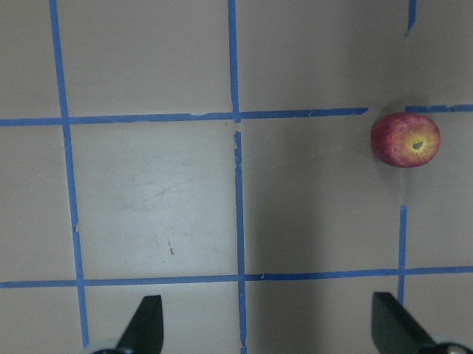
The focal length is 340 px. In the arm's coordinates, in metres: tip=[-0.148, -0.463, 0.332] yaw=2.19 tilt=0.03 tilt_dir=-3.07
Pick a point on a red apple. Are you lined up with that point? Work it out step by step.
Red apple: pixel (404, 138)
Going straight down, the gripper lands at: (245, 197)
Error right in the image ~ 0.198 m
Error up in the image ~ 0.080 m
Image right, in the arm's axes = (cos(yaw), sin(yaw)) = (cos(2.19), sin(2.19)) = (-0.580, 0.814)
Image up, in the arm's axes = (-sin(yaw), cos(yaw)) = (-0.814, -0.580)
Move = error right * image right + error up * image up = 0.198 * (-0.580, 0.814) + 0.080 * (-0.814, -0.580) = (-0.180, 0.115) m
Target = tip + move = (-0.148, -0.463) + (-0.180, 0.115) = (-0.328, -0.348) m
Length of the move = sqrt((-0.180)**2 + 0.115**2) = 0.214 m
Lined up (within 0.02 m)? 0.214 >= 0.02, so no
